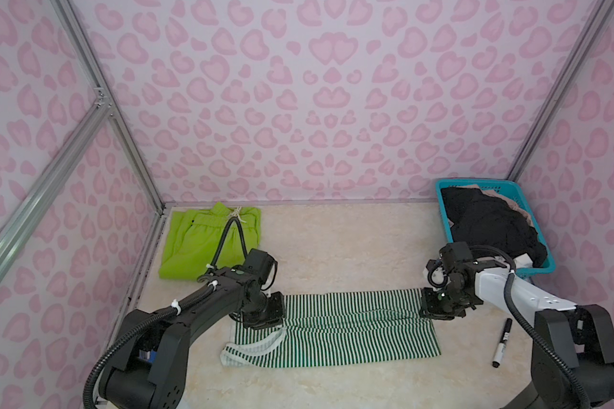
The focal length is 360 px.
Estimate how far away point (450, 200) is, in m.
1.097
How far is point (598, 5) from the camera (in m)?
0.800
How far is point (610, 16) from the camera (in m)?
0.796
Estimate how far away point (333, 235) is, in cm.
115.0
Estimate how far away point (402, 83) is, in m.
0.959
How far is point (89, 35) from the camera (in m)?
0.849
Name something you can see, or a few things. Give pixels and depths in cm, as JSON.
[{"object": "teal plastic laundry basket", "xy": [511, 191], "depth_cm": 113.2}, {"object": "pink garment in basket", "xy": [490, 192], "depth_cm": 114.6}, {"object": "black garment in basket", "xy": [521, 240], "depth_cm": 99.3}]
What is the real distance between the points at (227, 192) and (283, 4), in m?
0.610
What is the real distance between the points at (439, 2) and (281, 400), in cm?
99.0
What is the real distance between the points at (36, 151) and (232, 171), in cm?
52.4
